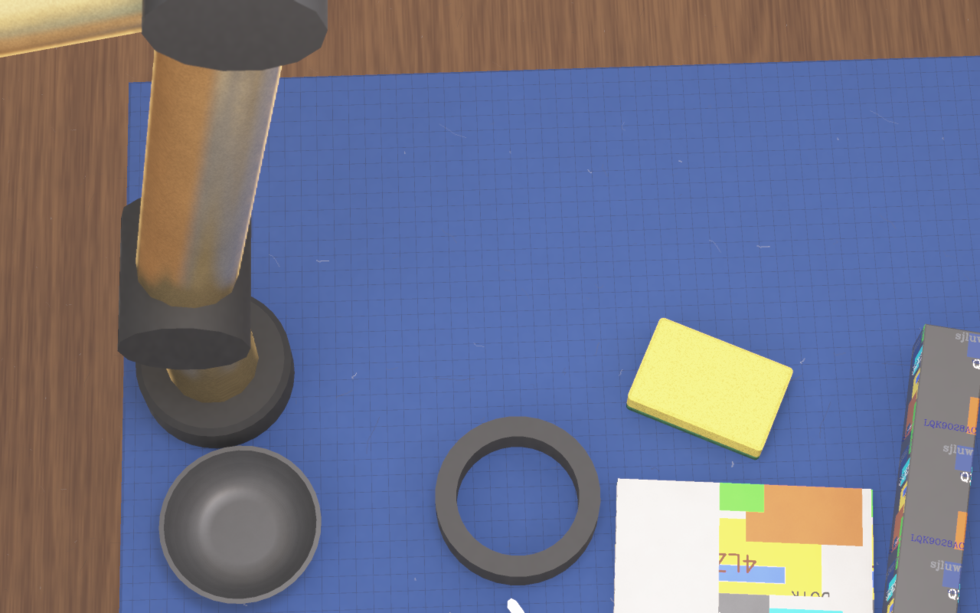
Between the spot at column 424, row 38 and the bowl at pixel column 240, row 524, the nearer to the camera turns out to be the bowl at pixel column 240, row 524.
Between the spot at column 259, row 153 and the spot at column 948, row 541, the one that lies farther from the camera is the spot at column 948, row 541.
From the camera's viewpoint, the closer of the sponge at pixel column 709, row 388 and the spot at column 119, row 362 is the sponge at pixel column 709, row 388.
